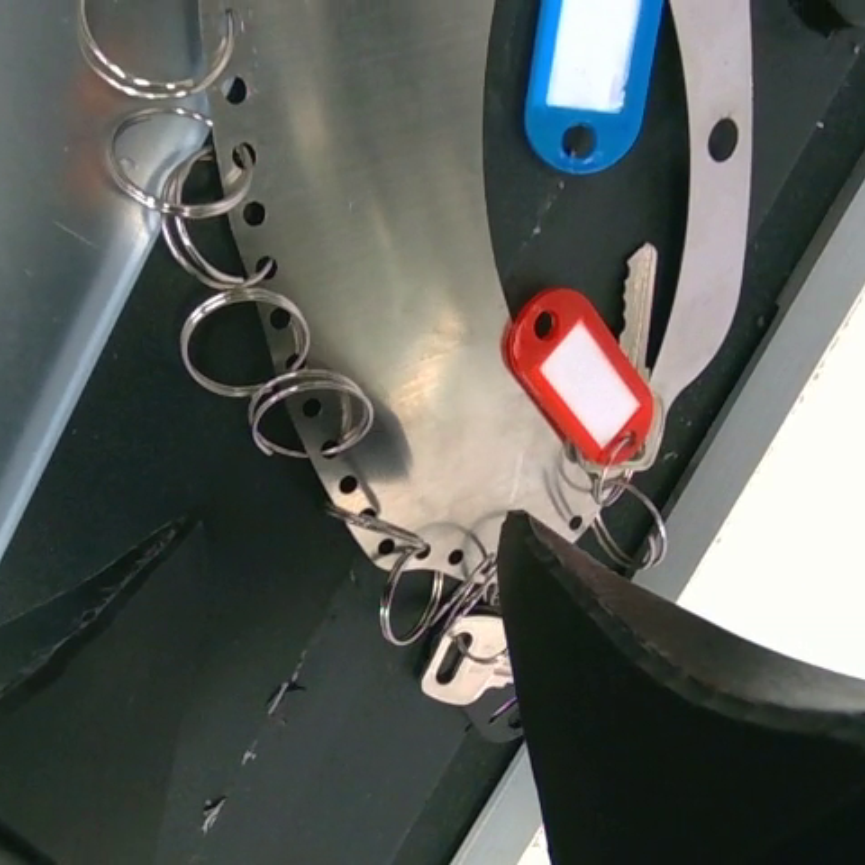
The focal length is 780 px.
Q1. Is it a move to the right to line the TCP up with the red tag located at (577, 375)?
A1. yes

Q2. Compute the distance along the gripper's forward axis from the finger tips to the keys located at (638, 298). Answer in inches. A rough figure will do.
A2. 2 inches

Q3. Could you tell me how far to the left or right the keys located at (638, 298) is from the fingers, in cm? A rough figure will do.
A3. 7 centimetres right

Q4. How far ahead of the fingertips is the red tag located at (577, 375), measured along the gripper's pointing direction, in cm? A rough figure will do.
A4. 4 centimetres

